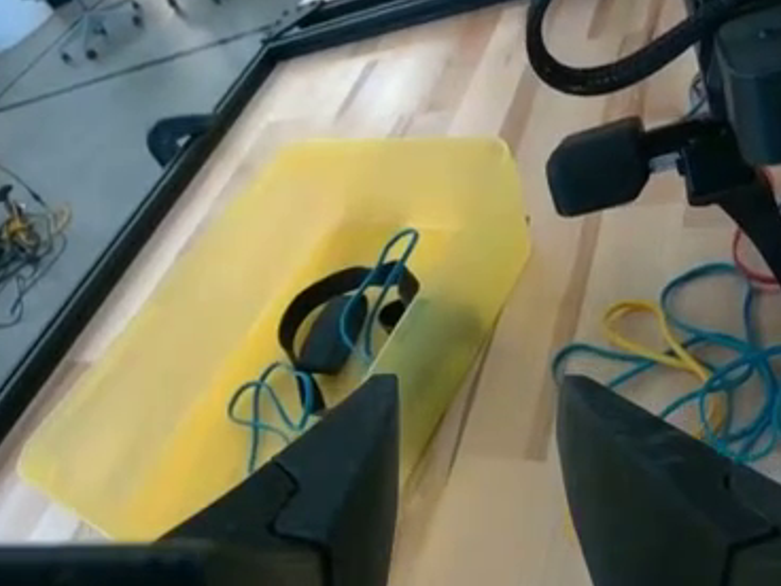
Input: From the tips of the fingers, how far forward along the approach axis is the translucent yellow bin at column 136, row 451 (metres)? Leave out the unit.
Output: 0.248
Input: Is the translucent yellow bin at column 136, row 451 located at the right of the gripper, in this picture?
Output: No.
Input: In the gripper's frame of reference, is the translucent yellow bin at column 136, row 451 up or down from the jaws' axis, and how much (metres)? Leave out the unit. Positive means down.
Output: 0.175
